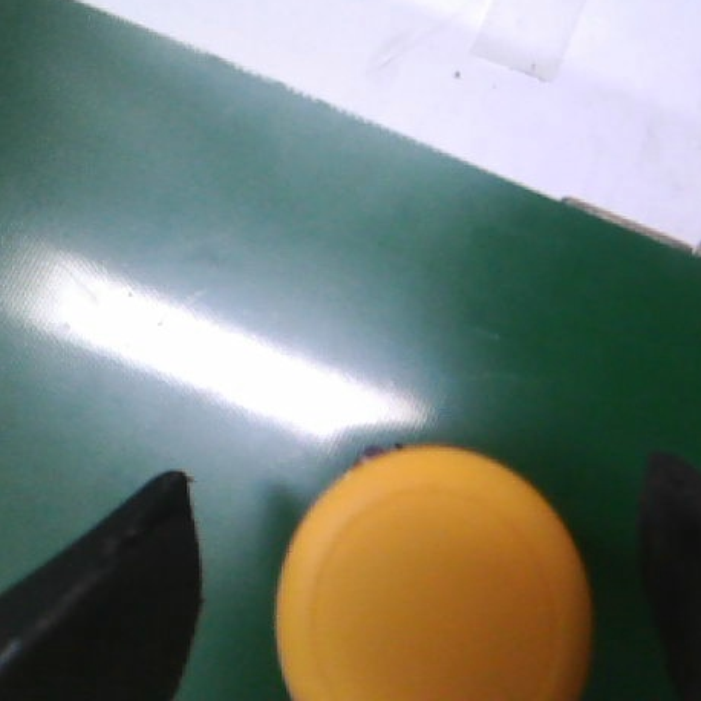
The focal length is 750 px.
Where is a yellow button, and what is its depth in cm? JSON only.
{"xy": [433, 585], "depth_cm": 11.0}
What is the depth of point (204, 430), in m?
0.170
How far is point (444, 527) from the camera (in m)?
0.112
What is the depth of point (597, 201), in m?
0.252
